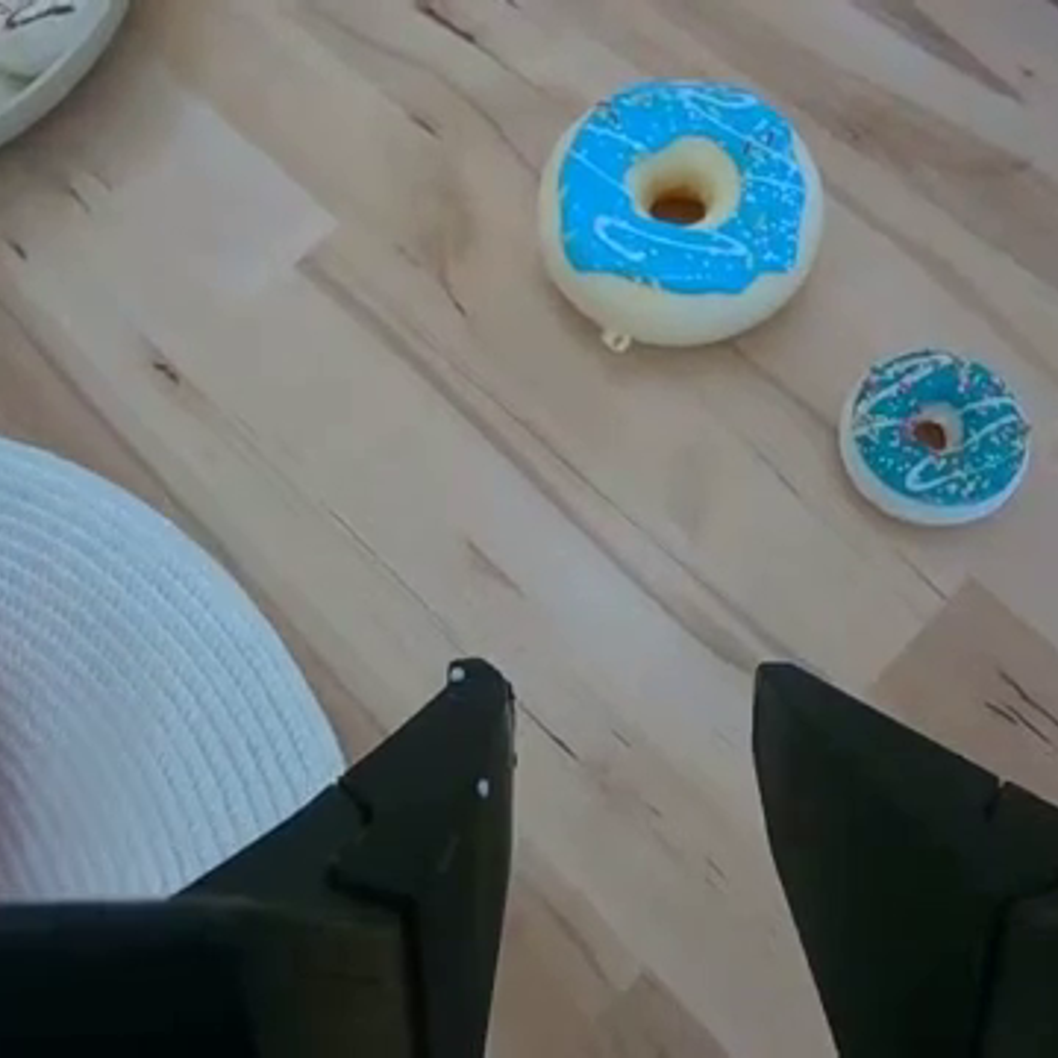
Would you say the tiny blue donut at pixel (936,427) is wider than 11cm?
no
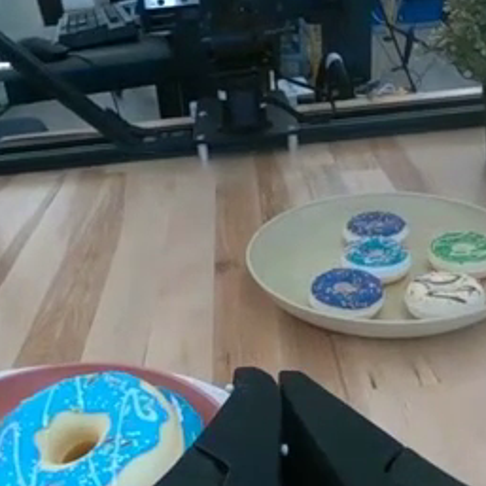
Would you say the tiny blue sprinkled donut at pixel (348,290) is wider than 6.1cm?
no
